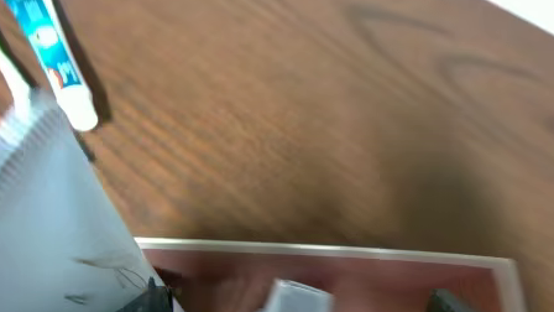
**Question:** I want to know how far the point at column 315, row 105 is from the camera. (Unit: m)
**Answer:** 0.31

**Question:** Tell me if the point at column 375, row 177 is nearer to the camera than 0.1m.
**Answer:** No.

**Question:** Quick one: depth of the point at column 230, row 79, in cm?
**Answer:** 31

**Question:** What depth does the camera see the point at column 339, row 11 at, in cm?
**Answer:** 36

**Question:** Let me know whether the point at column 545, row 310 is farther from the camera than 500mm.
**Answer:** No.

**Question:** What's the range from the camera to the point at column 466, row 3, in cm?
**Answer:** 38

